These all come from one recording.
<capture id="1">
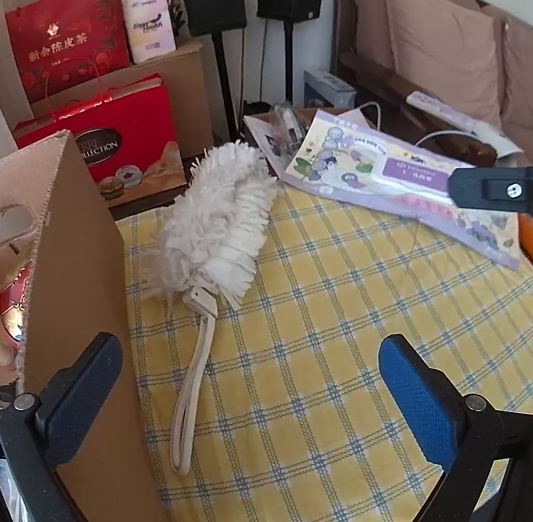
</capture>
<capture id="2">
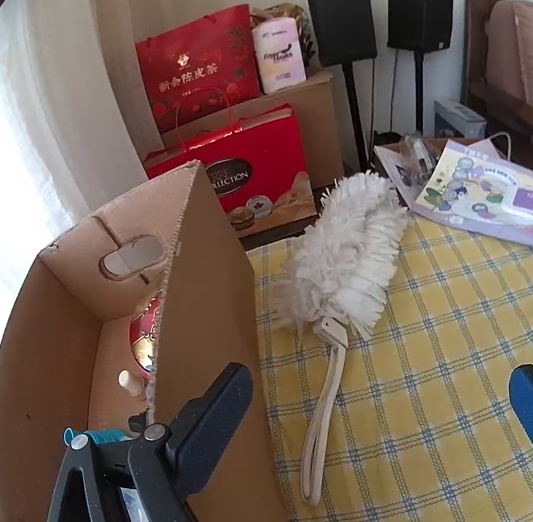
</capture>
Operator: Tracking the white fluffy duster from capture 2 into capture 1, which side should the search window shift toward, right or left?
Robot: left
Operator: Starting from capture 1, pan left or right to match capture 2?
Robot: left
